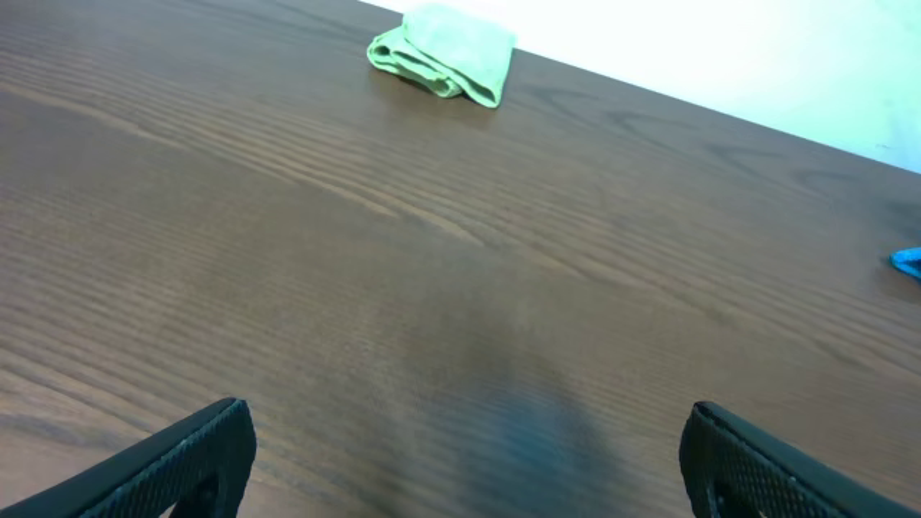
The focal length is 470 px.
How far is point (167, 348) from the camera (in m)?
0.229
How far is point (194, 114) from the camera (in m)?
0.359
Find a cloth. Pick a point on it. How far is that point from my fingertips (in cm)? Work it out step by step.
Where the fingertips would meet: pixel (459, 425), depth ≈ 9.5 cm
Cloth: pixel (446, 49), depth ≈ 43.8 cm
Forward = object depth - fingertip depth = 43.8 - 9.5 = 34.3 cm
Right of the fingertips ≈ -1.6 cm
Down from the fingertips ≈ -23.2 cm
Distance = √(forward² + right² + down²) = √(34.3² + (-1.6)² + (-23.2)²) = 41.4 cm
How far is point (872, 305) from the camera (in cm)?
36.2
